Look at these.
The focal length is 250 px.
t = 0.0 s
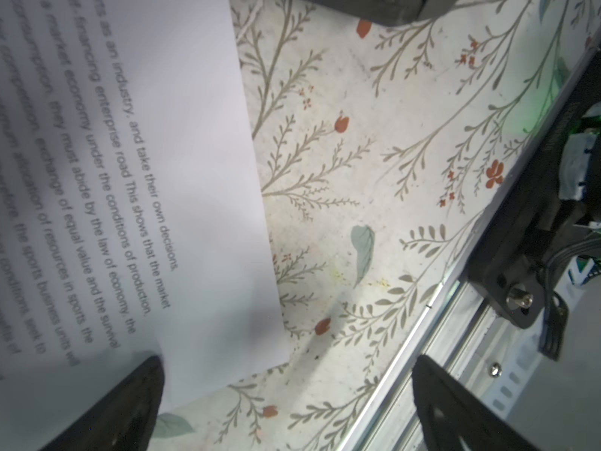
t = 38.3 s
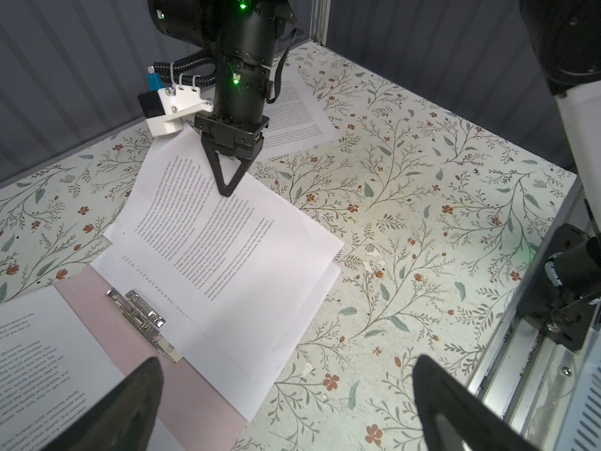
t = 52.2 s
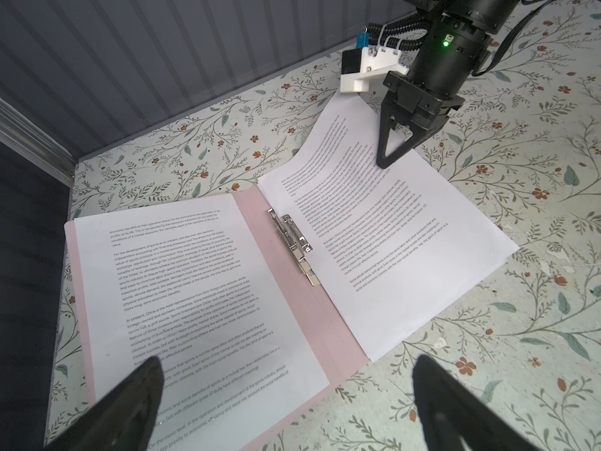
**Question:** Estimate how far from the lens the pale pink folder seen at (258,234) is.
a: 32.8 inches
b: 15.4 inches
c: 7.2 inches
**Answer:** b: 15.4 inches

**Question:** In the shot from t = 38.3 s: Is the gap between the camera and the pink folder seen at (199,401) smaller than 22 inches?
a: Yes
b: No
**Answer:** a: Yes

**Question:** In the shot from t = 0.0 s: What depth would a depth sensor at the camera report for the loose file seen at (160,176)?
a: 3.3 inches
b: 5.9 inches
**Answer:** a: 3.3 inches

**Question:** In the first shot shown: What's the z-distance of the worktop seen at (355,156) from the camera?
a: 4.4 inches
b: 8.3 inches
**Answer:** a: 4.4 inches

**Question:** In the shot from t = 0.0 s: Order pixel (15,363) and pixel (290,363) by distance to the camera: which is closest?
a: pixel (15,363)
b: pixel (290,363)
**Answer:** a: pixel (15,363)

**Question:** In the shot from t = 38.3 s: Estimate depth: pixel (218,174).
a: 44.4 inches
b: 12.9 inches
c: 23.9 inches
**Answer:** b: 12.9 inches

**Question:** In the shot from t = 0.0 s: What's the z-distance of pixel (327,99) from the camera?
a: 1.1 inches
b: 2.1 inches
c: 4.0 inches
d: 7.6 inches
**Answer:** c: 4.0 inches

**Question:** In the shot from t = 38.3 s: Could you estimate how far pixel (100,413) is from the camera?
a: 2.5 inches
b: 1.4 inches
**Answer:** a: 2.5 inches

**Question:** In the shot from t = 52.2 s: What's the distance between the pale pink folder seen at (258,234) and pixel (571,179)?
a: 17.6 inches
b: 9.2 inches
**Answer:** a: 17.6 inches

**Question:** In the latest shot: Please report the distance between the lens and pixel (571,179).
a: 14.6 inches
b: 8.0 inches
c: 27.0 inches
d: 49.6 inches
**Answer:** a: 14.6 inches

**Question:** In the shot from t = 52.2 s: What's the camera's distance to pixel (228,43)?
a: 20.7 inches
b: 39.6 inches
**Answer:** a: 20.7 inches

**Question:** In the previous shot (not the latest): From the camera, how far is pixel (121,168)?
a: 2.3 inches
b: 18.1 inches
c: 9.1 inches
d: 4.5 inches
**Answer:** b: 18.1 inches

